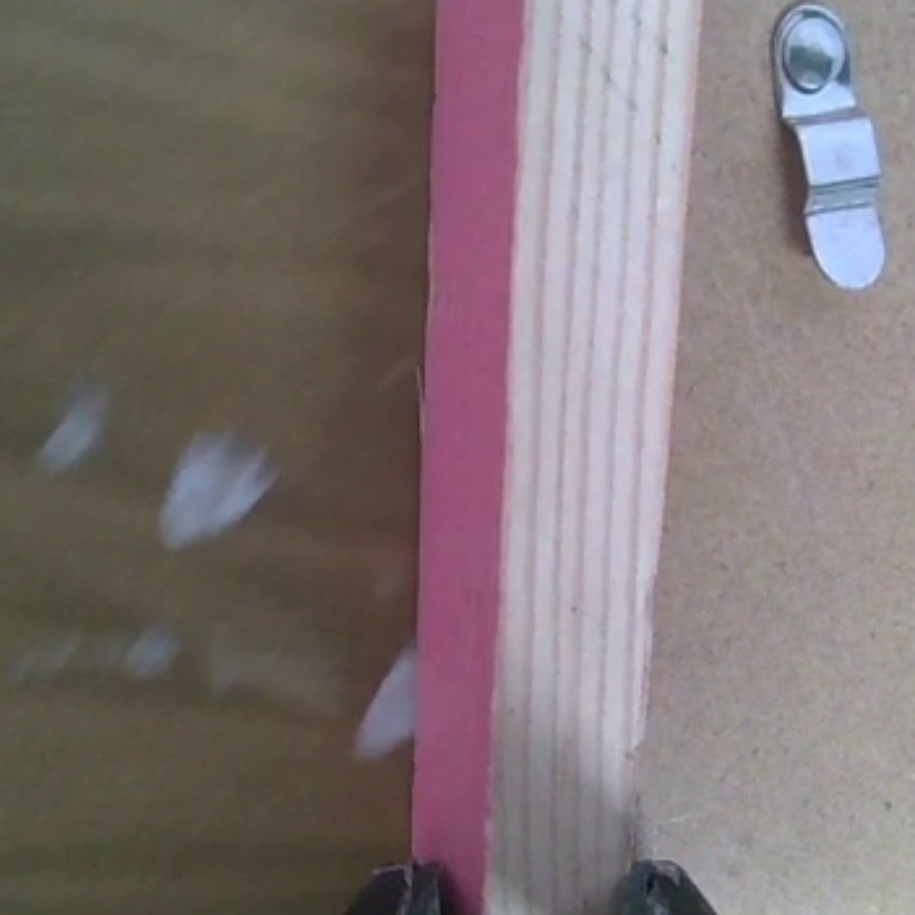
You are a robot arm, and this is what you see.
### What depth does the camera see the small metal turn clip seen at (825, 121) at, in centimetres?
9.7 cm from the camera.

